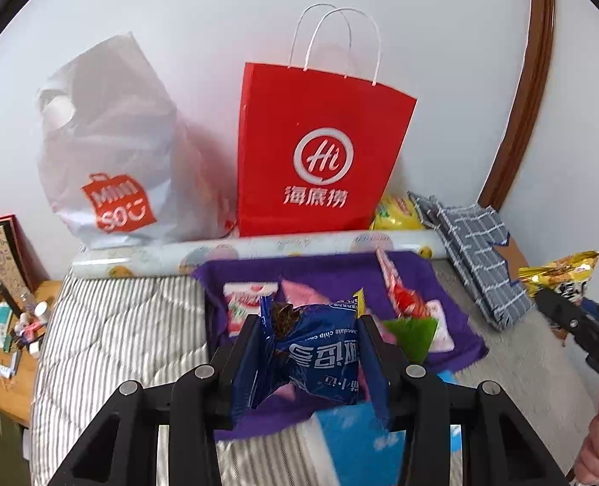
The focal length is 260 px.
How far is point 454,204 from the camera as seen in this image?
64.3cm

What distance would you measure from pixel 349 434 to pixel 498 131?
0.76 meters

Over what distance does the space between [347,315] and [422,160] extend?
21.31 inches

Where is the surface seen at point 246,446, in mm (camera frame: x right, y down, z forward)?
(-52, 188, 188)

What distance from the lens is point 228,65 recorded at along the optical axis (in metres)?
0.34

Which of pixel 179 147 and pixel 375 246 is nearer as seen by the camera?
pixel 179 147

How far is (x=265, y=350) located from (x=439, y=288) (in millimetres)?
341

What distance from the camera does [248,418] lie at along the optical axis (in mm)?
182

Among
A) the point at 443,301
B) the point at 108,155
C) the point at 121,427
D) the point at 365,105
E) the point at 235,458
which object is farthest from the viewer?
the point at 443,301

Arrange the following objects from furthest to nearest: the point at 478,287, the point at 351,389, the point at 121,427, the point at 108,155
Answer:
the point at 478,287, the point at 108,155, the point at 351,389, the point at 121,427

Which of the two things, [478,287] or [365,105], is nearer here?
[365,105]

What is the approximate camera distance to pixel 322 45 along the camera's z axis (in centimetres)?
34.5

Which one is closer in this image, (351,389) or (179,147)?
(351,389)

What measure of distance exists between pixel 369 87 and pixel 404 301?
0.927 ft

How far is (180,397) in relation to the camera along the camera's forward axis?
61mm

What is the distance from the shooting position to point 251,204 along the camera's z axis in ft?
1.24

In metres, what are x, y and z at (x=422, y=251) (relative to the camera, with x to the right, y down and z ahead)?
(0.217, 0.014, 0.433)

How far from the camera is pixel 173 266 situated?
0.32m

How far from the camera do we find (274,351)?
107 mm

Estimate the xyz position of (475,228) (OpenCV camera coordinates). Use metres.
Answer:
(0.393, -0.037, 0.496)

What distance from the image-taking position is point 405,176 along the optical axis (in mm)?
553

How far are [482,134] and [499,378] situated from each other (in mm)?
571

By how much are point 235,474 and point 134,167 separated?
1.083 ft
